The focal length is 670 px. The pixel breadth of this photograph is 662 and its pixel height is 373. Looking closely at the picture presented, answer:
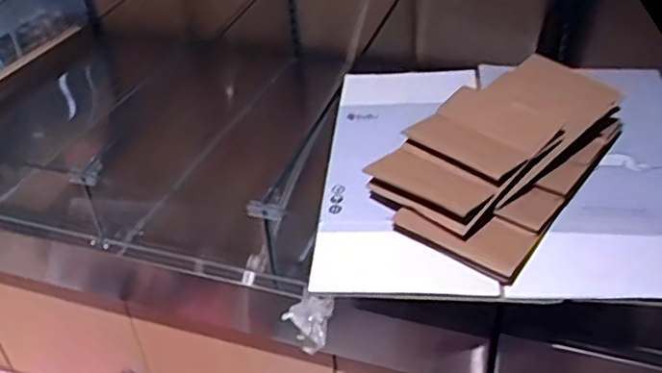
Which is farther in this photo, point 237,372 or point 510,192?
point 237,372

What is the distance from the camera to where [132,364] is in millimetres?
1241

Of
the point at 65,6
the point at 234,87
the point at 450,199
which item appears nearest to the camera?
the point at 450,199

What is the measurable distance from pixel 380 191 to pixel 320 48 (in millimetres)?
944

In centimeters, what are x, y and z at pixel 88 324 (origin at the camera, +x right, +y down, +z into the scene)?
(-43.8, 24.9, 120.3)

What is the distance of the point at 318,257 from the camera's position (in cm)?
81.6

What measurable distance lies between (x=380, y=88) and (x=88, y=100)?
1.341 metres

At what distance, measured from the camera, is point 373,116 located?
0.990 metres

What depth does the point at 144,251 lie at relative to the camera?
100.9 cm

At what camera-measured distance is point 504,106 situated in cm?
84.2

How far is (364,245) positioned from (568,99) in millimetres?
325

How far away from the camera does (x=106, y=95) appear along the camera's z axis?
81.53 inches

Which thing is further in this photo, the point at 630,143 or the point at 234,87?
the point at 234,87

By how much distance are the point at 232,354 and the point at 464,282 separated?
0.534 metres

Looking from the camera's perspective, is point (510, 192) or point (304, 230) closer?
point (510, 192)

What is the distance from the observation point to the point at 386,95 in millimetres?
1005

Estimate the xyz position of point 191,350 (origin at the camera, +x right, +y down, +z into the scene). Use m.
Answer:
(-0.242, 0.285, 1.161)

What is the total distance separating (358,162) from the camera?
2.934 feet

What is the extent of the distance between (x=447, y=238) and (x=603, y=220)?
18.6 centimetres

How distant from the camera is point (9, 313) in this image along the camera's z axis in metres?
1.300

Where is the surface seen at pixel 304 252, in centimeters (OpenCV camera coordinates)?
(-4.0, 9.9, 100.7)

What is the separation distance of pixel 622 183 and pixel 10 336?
1196mm

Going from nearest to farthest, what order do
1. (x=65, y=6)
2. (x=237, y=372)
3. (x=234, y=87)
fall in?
1. (x=237, y=372)
2. (x=234, y=87)
3. (x=65, y=6)
